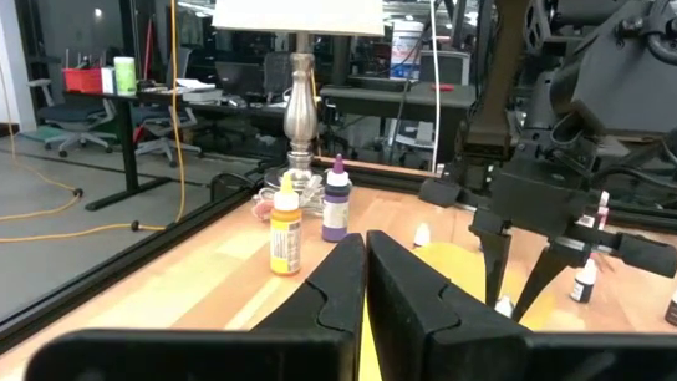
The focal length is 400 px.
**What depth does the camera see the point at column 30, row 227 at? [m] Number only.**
1.961

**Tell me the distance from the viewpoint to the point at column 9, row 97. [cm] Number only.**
292.0

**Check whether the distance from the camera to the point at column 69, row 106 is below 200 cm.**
no

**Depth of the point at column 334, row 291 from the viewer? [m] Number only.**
0.070

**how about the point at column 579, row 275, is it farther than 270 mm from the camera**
yes

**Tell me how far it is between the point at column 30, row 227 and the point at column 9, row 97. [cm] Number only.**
160.4

